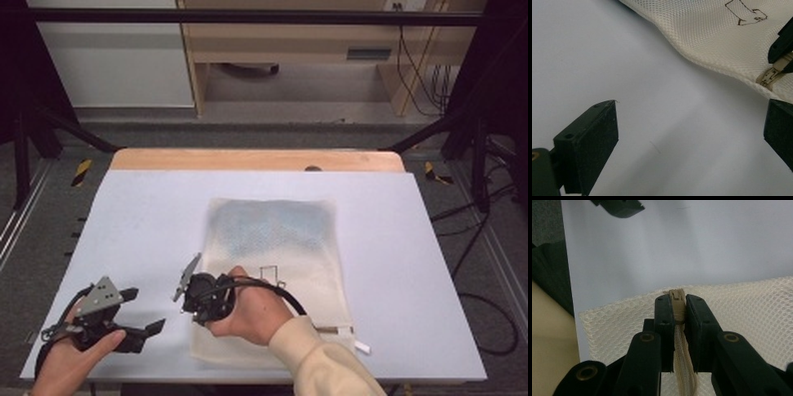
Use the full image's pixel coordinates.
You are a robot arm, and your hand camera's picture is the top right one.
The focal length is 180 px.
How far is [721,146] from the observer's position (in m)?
0.166

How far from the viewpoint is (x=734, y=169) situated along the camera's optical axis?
152mm

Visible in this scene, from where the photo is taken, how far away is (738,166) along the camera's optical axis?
152mm

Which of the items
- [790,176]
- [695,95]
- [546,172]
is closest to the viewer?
[546,172]

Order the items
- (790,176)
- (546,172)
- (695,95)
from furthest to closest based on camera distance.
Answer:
(695,95)
(790,176)
(546,172)

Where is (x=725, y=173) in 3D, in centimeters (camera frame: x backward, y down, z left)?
(-15.3, 6.7, -5.6)

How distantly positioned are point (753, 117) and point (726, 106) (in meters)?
0.028

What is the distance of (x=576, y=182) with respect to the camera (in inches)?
2.67

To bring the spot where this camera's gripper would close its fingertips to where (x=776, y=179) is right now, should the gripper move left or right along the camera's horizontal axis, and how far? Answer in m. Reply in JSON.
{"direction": "right", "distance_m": 0.076}

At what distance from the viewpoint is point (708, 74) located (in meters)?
0.214

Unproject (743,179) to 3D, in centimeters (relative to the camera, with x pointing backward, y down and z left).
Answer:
(-14.6, 6.9, -6.9)

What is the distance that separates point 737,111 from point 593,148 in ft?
0.484

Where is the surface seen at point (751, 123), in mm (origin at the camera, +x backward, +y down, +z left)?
(-167, 25, -86)

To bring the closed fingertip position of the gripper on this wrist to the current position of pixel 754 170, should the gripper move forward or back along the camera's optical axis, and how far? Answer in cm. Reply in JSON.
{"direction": "forward", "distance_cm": 3.4}

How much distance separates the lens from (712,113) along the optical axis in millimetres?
187

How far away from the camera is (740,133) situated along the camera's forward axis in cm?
16.6

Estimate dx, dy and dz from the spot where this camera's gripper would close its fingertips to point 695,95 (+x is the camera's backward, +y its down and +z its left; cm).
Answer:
(-9.4, -1.0, -2.3)

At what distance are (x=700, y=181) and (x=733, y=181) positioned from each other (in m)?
0.029

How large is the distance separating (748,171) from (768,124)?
78 millimetres

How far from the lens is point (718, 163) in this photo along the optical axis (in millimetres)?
160

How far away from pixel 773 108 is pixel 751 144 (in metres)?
0.085

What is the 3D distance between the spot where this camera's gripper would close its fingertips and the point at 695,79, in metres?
0.111

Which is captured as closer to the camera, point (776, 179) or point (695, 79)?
point (776, 179)

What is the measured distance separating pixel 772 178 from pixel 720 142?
50 mm

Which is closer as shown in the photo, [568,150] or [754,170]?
[568,150]

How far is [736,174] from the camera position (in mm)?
150

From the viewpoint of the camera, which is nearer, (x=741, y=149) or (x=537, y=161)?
(x=537, y=161)
